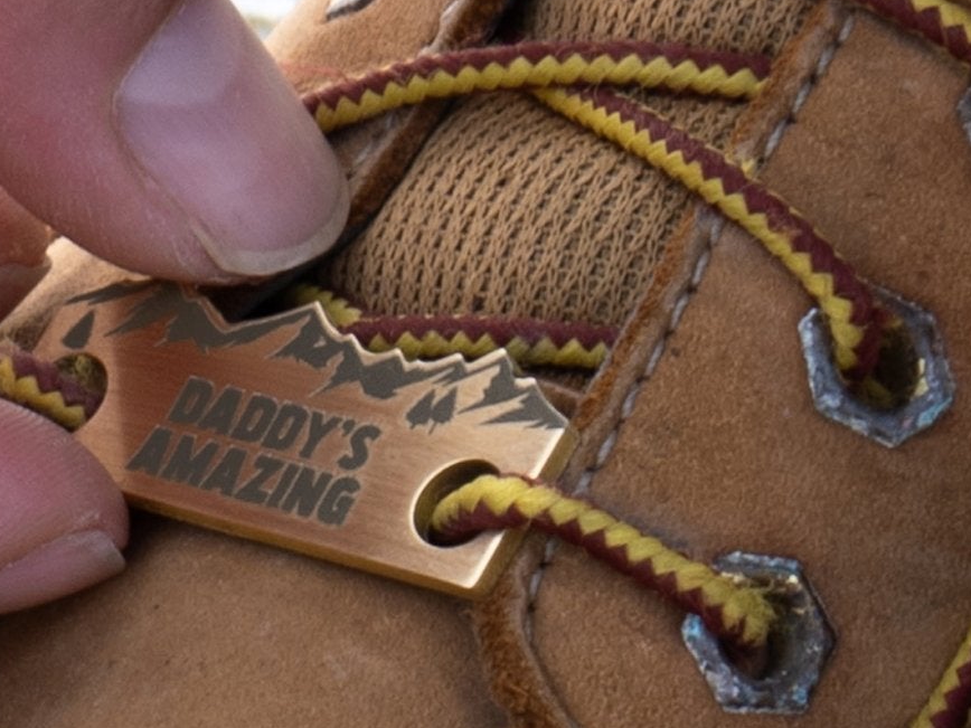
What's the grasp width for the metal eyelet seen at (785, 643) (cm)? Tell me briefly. Approximately 1.0 centimeters.
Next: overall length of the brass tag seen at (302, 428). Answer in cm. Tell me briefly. 3.7 centimeters.
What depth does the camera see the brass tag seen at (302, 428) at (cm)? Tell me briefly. It's 29.3 centimeters away.
